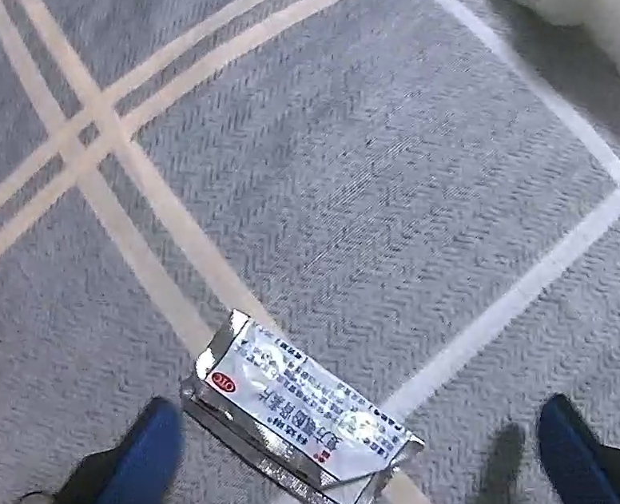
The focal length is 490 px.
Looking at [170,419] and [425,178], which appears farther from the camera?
[425,178]

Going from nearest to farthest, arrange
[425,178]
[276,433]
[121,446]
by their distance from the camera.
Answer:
1. [121,446]
2. [276,433]
3. [425,178]

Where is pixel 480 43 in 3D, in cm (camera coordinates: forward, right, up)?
(14.7, 5.5, 7.1)

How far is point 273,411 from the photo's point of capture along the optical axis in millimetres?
113

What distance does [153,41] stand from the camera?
15.1cm

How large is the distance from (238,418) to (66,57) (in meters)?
0.135

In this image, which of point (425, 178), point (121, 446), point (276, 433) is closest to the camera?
point (121, 446)

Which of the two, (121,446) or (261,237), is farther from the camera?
(261,237)

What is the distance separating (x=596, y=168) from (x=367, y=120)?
7.4cm

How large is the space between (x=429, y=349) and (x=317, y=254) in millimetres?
39

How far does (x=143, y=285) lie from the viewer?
131 millimetres

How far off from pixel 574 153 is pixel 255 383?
0.382 ft

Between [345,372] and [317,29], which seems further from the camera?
[317,29]

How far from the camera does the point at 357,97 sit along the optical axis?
0.469 feet

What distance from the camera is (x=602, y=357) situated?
0.120 metres

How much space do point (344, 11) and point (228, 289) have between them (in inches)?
3.89

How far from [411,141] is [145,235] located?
3.17 inches

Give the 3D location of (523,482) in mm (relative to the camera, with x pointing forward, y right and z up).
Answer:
(112, 56, -62)

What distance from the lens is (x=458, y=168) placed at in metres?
0.136

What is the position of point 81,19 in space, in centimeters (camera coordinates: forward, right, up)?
(15.5, -8.7, 8.7)

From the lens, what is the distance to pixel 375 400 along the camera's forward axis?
121 mm

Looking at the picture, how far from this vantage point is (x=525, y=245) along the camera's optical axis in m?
0.130

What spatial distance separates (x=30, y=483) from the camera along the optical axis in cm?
11.6
